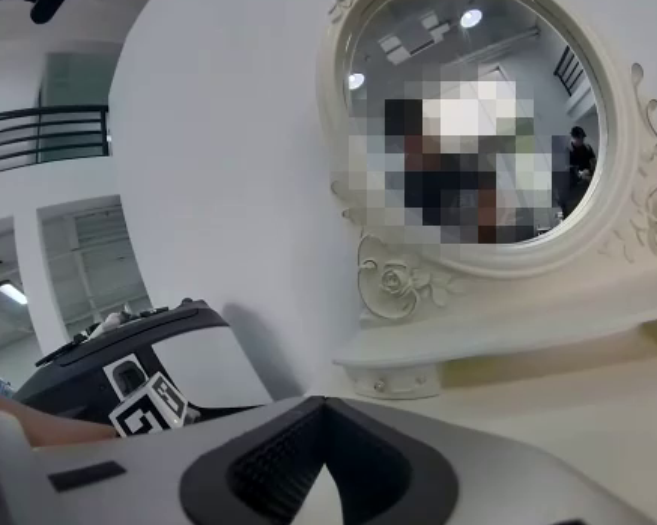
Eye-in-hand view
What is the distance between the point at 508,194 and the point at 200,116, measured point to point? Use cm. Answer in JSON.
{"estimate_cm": 93.2}

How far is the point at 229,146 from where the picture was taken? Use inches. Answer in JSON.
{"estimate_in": 25.4}

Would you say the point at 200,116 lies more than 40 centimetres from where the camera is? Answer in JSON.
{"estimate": true}

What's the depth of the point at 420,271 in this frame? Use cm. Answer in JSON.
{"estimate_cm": 40.3}

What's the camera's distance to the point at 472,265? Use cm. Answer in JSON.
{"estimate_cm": 34.2}

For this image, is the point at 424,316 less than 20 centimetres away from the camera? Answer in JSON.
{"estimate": false}

